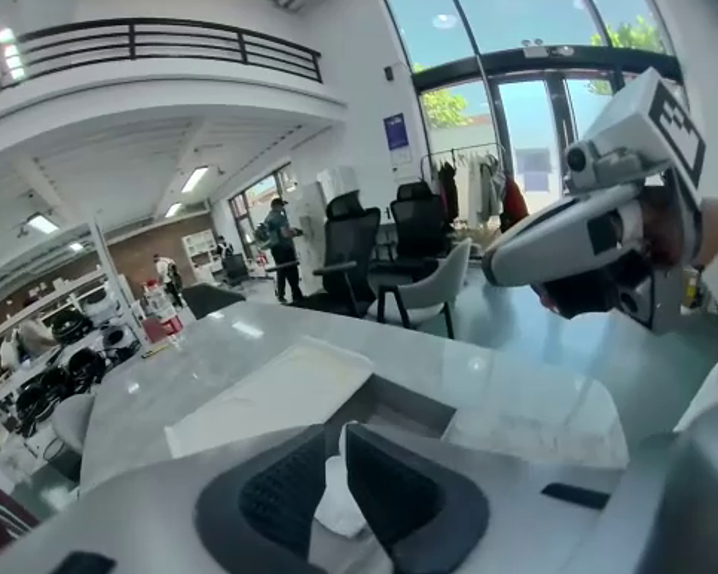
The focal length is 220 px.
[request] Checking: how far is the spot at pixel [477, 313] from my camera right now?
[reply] 1.99 metres.
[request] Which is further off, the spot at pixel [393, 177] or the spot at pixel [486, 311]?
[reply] The spot at pixel [393, 177].
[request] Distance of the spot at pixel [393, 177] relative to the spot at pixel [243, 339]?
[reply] 3.13 metres.
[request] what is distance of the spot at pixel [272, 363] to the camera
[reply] 0.30 metres.
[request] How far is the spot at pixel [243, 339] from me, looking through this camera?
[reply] 0.55 metres.
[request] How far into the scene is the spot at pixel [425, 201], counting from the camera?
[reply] 2.21 metres.
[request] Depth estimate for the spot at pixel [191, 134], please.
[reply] 2.21 metres.
